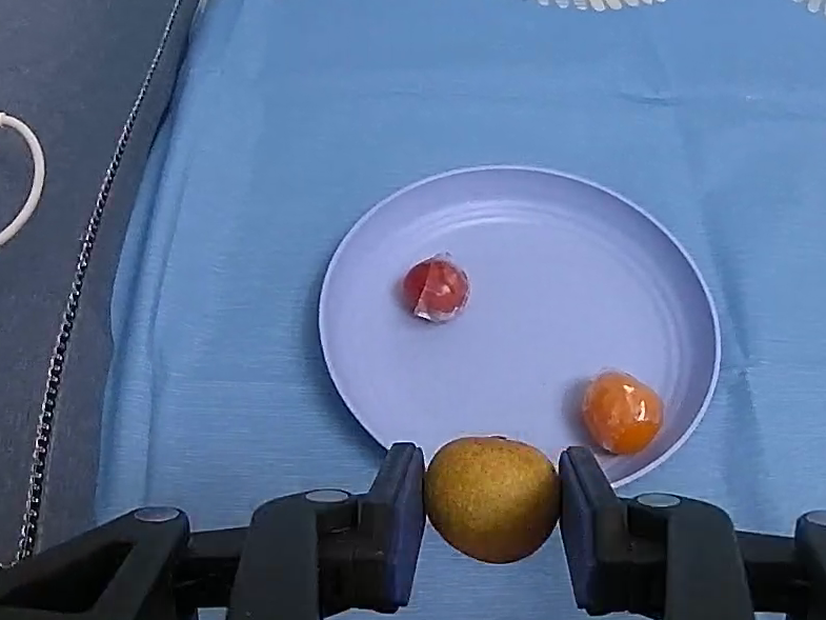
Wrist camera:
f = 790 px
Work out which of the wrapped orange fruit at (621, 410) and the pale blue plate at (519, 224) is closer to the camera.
wrapped orange fruit
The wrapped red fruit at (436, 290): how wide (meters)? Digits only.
0.034
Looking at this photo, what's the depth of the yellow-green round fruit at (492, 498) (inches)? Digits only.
5.3
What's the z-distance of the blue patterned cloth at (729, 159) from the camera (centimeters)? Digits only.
50.6
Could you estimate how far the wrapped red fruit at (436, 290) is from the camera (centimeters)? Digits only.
38.7
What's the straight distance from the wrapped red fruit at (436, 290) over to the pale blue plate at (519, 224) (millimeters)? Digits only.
76
